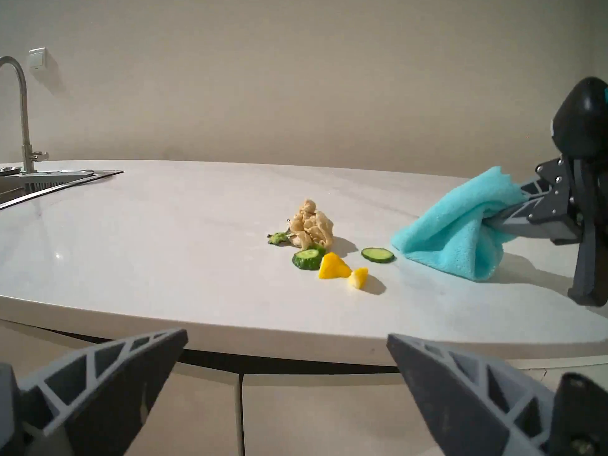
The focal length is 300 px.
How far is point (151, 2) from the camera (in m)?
0.893
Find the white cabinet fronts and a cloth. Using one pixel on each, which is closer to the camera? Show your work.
White cabinet fronts: at (322, 439), depth ≈ 17.8 cm
Cloth: at (451, 231), depth ≈ 25.7 cm
Comparison: 17.8 < 25.7
Closer: white cabinet fronts
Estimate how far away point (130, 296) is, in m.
0.198
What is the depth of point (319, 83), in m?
1.004
